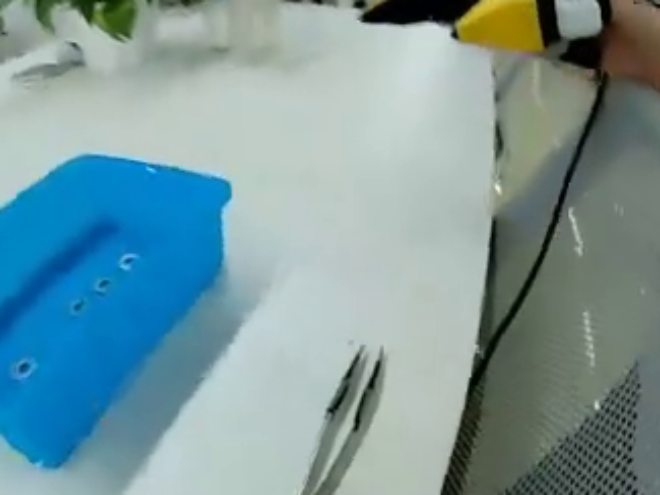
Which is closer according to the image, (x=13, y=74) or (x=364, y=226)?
(x=364, y=226)

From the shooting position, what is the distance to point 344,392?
0.188 metres

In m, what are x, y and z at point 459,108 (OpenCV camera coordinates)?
(0.181, -0.194, 0.551)

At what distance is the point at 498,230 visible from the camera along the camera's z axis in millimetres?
324

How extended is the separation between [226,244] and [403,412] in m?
0.150

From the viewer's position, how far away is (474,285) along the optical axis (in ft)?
0.867

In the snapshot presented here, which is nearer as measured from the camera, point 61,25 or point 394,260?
point 394,260

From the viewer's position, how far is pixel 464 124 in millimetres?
499

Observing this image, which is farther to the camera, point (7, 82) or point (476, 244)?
point (7, 82)

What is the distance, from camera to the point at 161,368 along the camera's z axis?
18.8 centimetres

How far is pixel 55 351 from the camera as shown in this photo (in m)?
0.123

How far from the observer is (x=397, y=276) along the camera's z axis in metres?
0.259

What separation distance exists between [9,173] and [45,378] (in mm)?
326

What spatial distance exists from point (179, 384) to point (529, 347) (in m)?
0.191

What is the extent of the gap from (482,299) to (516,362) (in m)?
0.047

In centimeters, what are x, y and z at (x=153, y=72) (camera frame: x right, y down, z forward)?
(-25.9, -28.4, 58.7)

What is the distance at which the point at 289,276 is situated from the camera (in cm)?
24.9
